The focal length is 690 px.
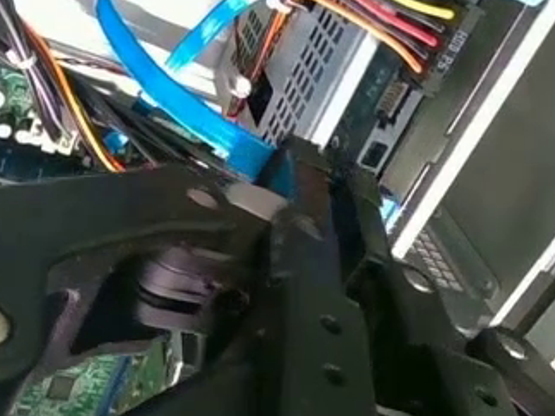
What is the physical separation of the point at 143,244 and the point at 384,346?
4.3 cm

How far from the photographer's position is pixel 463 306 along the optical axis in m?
0.241

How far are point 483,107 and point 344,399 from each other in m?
0.132

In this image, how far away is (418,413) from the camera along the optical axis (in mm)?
96

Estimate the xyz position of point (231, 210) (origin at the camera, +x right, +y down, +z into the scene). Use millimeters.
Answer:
(-8, 0, 114)

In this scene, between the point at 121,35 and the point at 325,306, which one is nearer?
the point at 325,306

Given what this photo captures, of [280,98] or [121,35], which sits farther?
[280,98]

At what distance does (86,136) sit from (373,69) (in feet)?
0.416

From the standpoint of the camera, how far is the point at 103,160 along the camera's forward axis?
10.97 inches

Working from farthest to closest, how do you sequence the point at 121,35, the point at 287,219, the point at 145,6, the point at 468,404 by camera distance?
1. the point at 145,6
2. the point at 121,35
3. the point at 287,219
4. the point at 468,404

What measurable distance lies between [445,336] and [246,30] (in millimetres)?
190

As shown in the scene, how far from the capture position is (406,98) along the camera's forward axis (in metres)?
0.186

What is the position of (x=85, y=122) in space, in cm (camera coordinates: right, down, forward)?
(-7.3, -3.2, 26.0)

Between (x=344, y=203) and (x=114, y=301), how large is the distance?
62 millimetres

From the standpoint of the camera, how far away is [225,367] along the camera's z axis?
0.086 metres

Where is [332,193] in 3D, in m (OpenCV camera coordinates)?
(0.012, -0.003, 0.154)

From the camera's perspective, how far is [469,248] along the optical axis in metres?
0.275

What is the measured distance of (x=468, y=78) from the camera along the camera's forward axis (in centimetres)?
18.6

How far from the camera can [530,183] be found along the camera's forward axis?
0.252m

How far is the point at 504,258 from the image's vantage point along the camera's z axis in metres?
0.247

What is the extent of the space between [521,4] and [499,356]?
103 mm

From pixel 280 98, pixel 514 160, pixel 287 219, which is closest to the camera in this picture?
pixel 287 219

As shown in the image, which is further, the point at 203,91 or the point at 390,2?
the point at 203,91
